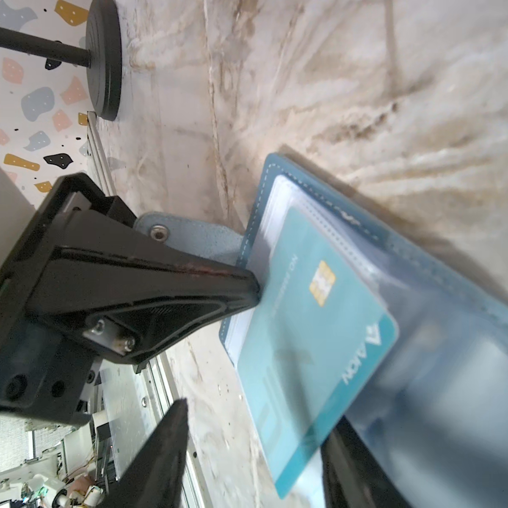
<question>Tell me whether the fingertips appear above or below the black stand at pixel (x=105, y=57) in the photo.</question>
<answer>Below.</answer>
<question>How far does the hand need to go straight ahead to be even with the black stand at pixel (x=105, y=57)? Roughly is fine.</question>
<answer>27 centimeters.</answer>
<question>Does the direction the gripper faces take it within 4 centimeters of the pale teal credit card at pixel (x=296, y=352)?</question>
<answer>Yes.</answer>
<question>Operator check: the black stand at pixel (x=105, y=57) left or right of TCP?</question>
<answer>Left.</answer>
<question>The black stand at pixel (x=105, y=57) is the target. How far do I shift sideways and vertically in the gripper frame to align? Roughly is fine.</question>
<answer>Left: 15 centimeters, up: 12 centimeters.</answer>
